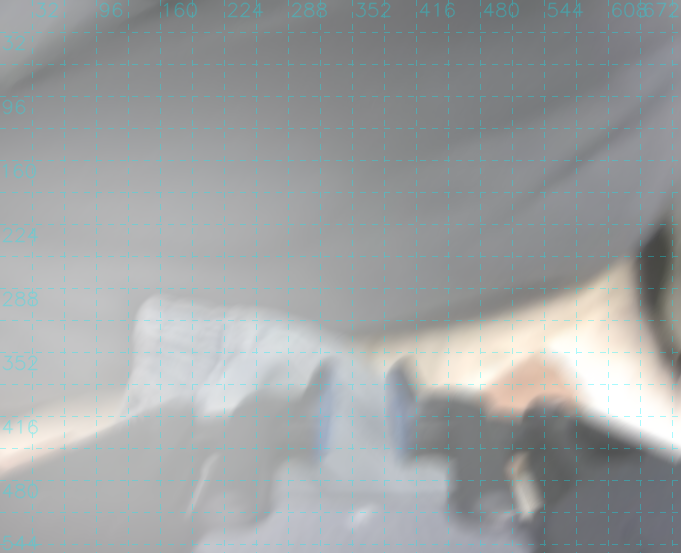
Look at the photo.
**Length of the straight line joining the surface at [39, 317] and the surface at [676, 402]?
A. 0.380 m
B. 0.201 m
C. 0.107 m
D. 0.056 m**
A.

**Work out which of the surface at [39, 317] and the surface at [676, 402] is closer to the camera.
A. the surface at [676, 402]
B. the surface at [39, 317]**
B.

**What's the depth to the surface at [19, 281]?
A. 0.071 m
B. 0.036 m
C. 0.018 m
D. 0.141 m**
D.

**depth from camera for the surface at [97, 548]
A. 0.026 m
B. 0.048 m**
B.

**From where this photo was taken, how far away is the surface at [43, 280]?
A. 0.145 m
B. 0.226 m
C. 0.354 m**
A.

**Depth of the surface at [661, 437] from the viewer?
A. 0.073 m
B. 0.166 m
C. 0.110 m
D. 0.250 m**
D.

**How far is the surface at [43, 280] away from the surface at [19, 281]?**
0.010 m.

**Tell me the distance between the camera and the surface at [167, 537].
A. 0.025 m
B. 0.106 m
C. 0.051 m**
C.

